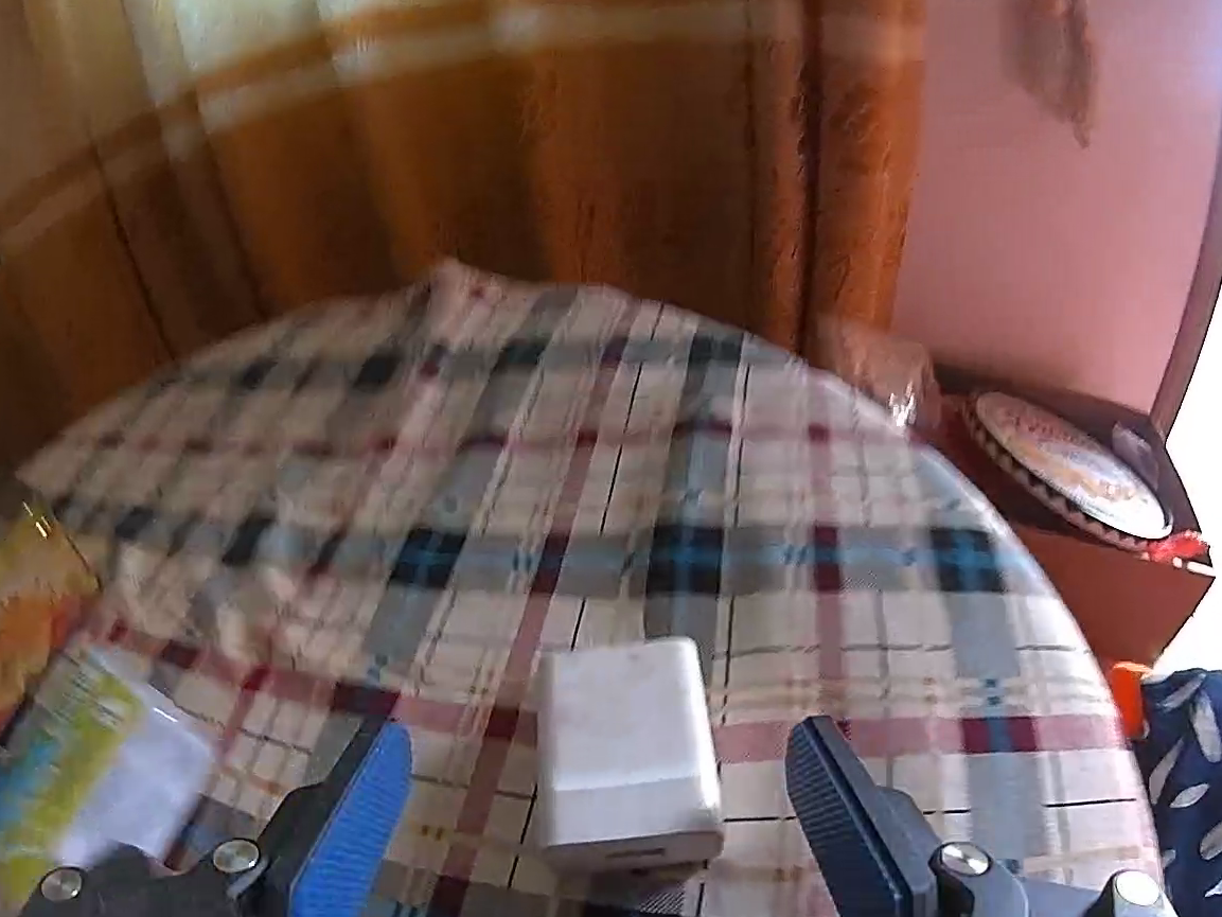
Compute the depth of the white power adapter at [626, 763] in camera coordinates. (in millimetres) No need to be exact.

127 mm.

For a two-finger grasp, how wide is the white power adapter at [626, 763]? (in millimetres) No need to be exact.

36 mm.

How far is the patterned plate at [1066, 472] from where the picture was taken? (in millimetres) No need to be exact.

502 mm.

